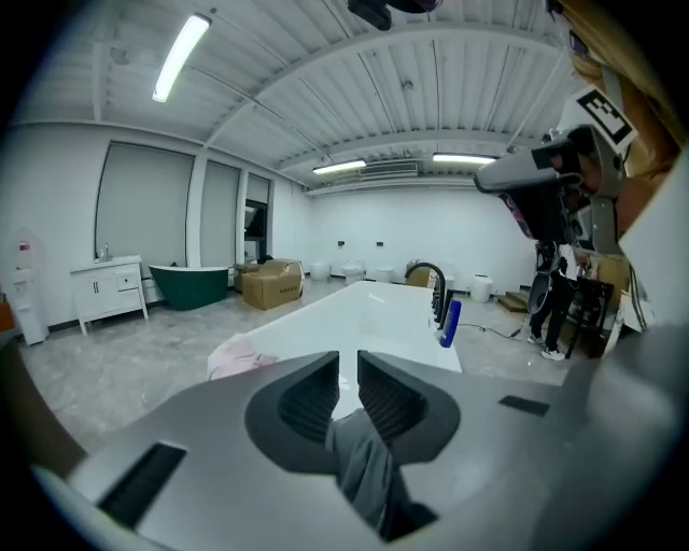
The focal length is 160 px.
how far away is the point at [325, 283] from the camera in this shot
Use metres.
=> 3.972m
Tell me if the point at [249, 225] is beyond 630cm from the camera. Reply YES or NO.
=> NO
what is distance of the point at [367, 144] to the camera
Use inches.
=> 92.1in
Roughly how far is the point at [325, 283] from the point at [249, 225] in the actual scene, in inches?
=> 89.3in
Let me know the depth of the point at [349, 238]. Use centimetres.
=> 440.8cm
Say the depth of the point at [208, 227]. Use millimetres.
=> 2404mm
